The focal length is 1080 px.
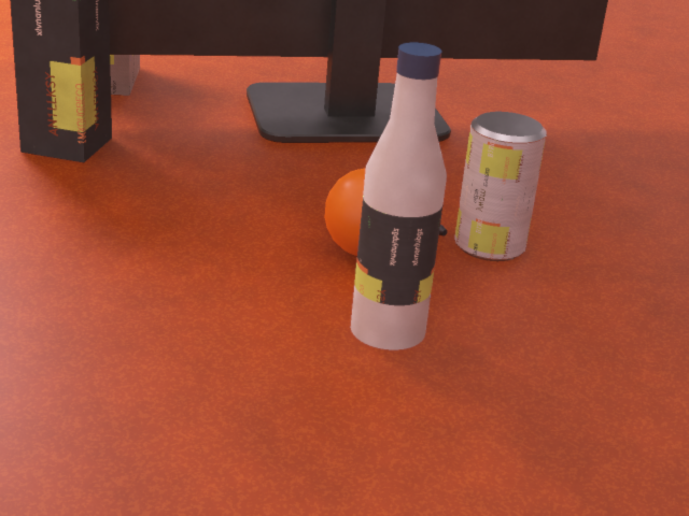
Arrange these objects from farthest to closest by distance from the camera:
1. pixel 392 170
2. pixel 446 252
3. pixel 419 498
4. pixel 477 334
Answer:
pixel 446 252, pixel 477 334, pixel 392 170, pixel 419 498

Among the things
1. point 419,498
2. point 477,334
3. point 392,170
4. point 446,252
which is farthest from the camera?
point 446,252

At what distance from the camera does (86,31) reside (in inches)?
41.27

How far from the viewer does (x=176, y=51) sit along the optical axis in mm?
1192

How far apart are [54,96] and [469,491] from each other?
607mm

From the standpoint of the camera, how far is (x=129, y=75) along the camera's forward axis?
4.146 feet

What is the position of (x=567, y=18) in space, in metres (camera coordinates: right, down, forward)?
(0.261, -0.280, 1.265)

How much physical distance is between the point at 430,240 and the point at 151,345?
224 mm

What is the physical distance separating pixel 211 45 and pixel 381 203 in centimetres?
48.8

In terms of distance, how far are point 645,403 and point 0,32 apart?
3.335 ft

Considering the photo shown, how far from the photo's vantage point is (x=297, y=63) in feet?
4.666

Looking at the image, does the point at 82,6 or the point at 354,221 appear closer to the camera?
the point at 354,221

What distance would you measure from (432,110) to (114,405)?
0.995ft

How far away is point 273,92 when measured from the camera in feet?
4.234

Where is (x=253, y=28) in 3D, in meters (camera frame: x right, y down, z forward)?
(-0.100, -0.254, 1.197)

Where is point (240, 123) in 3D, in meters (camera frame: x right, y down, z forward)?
(-0.117, -0.153, 1.225)

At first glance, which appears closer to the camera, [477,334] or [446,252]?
[477,334]

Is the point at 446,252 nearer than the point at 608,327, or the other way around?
the point at 608,327

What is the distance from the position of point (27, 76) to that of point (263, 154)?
0.823 ft

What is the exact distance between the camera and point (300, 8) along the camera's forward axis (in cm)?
119.6

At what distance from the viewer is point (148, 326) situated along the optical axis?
841 mm

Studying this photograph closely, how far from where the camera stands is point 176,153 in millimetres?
1137

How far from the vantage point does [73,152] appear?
1.094 metres
